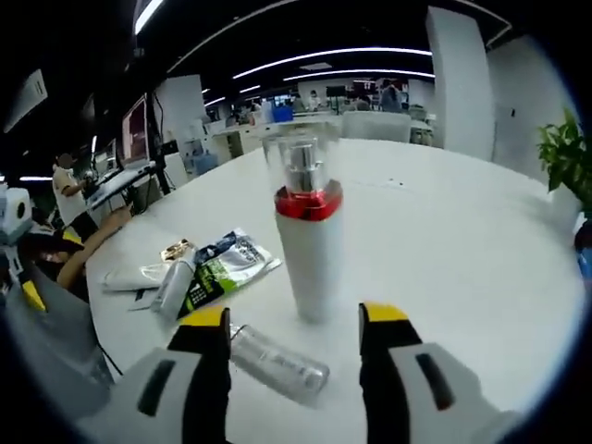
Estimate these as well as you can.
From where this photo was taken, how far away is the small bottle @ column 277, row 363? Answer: The small bottle @ column 277, row 363 sits about 11.4 centimetres away.
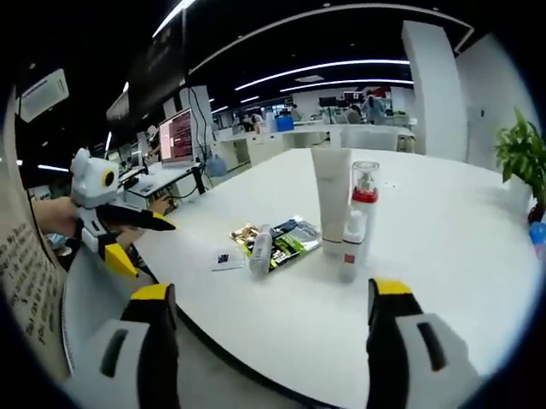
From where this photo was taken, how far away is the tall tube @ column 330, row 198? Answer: The tall tube @ column 330, row 198 sits about 26.4 centimetres away.
